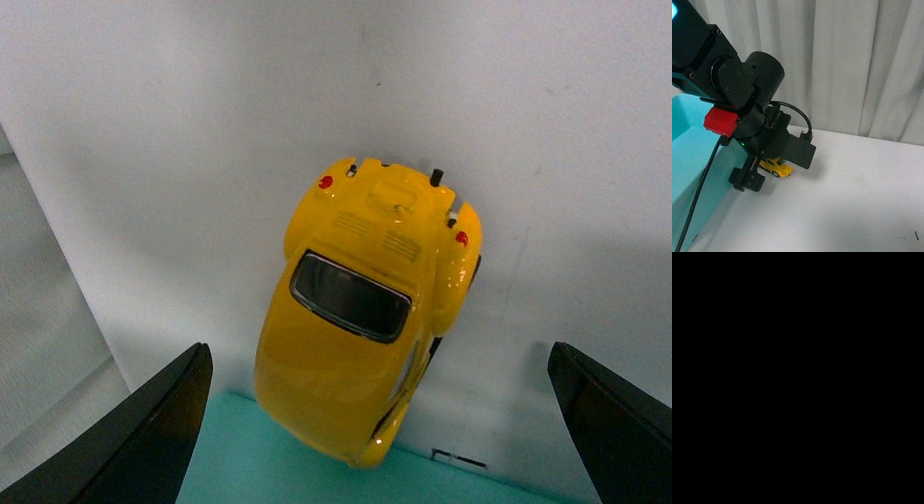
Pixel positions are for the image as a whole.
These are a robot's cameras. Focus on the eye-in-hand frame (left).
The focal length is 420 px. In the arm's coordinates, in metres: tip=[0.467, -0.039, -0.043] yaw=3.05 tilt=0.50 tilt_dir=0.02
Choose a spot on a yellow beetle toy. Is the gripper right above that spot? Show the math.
Yellow beetle toy: pixel (370, 309)
Going straight down, the gripper lands at: (372, 346)
Gap right in the picture ≈ 0.003 m
Gap up in the picture ≈ 0.021 m
Picture right, in the arm's axes = (cos(yaw), sin(yaw)) = (cos(3.05), sin(3.05)) = (-0.996, 0.091)
Picture up, in the arm's axes = (-sin(yaw), cos(yaw)) = (-0.091, -0.996)
Move = gap right × picture right + gap up × picture up = 0.003 × (-0.996, 0.091) + 0.021 × (-0.091, -0.996) = (-0.005, -0.021) m
Target = tip + move = (0.467, -0.039) + (-0.005, -0.021) = (0.462, -0.060) m
Distance to move = √((-0.005)² + (-0.021)²) = 0.022 m
Lined up (within 0.02 m)? 0.022 ≥ 0.02, so no
